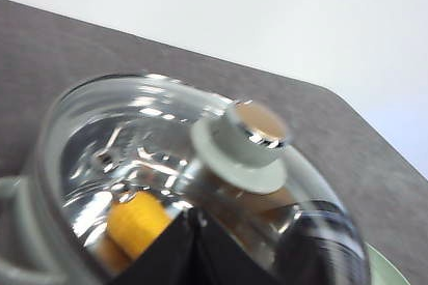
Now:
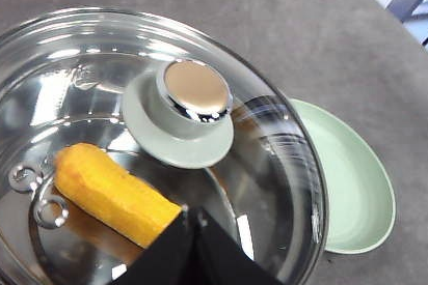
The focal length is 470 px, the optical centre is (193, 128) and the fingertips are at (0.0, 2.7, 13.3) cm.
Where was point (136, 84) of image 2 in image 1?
[206, 122]
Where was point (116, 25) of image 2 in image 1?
[187, 100]
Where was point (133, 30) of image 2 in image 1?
[199, 108]
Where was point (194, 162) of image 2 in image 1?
[249, 185]
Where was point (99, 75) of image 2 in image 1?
[164, 138]
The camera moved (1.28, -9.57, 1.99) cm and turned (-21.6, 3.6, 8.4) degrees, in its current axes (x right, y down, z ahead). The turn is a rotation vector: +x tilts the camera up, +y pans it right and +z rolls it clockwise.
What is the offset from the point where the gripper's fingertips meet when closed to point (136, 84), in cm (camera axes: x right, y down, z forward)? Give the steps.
Same point in image 1: (206, 122)
Lens distortion: small
Without the rotation = (206, 122) rotated by (21.6, -3.6, -8.4) degrees = (161, -64)
Parallax in y = -64 - 84 = -148 px
Pixels from centre = -64 - 128 = -192 px
Depth = (focal length · move down - pixels from centre · move ahead) / parallax = (470 · (-9.57) - (-192) · 1.99) / (-148) = (-4497.9 - (-382.08)) / (-148) = -4115.82 / (-148) = 27.8 cm
Right of the camera = (x - centre x) · depth / focal length = (136 - 193) · 27.8 / 470 = -3.4 cm
Down from the camera = (y - centre y) · depth / focal length = (84 - 128) · 27.8 / 470 = -2.6 cm
Offset = (right, down, depth) - fingertips = (-3.4, -2.6, 27.8) - (0.0, 2.7, 13.3) = (-3.4, -5.3, 14.5) cm
Is that point where the fingertips would close? no
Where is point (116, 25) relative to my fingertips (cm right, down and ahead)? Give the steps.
Same point in image 1: (187, 100)
Lens distortion: small
Without the rotation = (187, 100) rotated by (21.6, -3.6, -8.4) degrees = (137, -87)
Parallax in y = -87 - 25 = -112 px
Pixels from centre = -87 - 128 = -215 px
Depth = (focal length · move down - pixels from centre · move ahead) / parallax = (470 · (-9.57) - (-215) · 1.99) / (-112) = (-4497.9 - (-427.85)) / (-112) = -4070.05 / (-112) = 36.3 cm
Right of the camera = (x - centre x) · depth / focal length = (116 - 193) · 36.3 / 470 = -5.9 cm
Down from the camera = (y - centre y) · depth / focal length = (25 - 128) · 36.3 / 470 = -8.0 cm
Offset = (right, down, depth) - fingertips = (-5.9, -8.0, 36.3) - (0.0, 2.7, 13.3) = (-5.9, -10.7, 23.0) cm
Is that point where the fingertips would close? no
